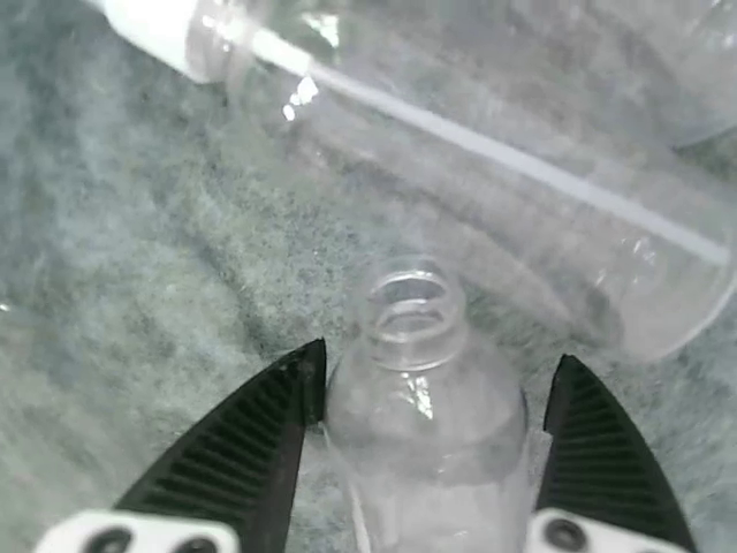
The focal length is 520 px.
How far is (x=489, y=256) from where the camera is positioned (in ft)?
0.447

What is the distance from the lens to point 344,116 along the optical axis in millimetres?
123

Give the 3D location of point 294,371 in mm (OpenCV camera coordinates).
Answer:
(-19, 22, 119)

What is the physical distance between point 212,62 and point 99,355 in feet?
0.270

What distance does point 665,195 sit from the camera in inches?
5.21

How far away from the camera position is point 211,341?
14.1cm

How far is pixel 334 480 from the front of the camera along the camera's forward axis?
160 mm

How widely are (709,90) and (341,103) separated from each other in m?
0.088

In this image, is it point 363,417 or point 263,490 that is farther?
point 363,417

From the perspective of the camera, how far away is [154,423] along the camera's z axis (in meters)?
0.149

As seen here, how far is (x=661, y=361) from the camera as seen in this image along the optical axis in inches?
5.88

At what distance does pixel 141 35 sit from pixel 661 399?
0.167 m

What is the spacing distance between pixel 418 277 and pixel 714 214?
0.258 ft

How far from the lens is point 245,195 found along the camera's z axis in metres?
0.128

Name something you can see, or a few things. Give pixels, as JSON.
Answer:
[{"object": "topless clear bottle", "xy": [415, 381]}]

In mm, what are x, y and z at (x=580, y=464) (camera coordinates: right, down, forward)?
(35, 33, 91)
